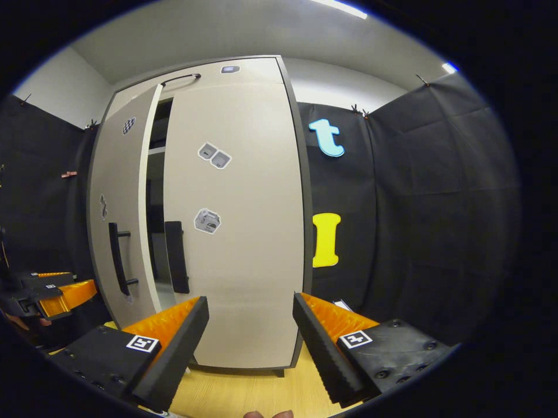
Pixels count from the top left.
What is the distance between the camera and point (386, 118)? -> 88.9 centimetres
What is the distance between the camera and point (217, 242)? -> 28.7 centimetres
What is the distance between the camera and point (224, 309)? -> 28.7 centimetres
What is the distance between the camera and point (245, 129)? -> 30.7 centimetres
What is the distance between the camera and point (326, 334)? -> 7.7 centimetres
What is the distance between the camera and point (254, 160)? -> 30.7 centimetres
